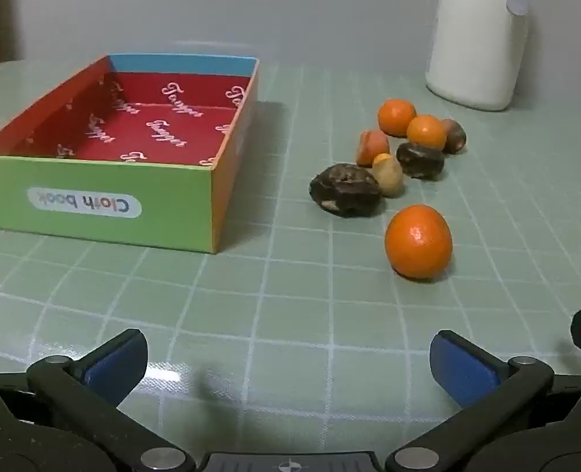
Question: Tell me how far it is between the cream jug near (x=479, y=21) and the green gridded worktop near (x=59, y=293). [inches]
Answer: 20.2 in

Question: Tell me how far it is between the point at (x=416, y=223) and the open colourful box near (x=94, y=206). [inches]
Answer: 7.2 in

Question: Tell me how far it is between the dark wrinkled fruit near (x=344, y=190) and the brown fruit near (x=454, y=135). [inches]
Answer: 6.6 in

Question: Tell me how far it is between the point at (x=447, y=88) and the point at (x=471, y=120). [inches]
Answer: 2.5 in

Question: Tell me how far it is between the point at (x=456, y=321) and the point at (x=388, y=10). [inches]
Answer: 20.2 in

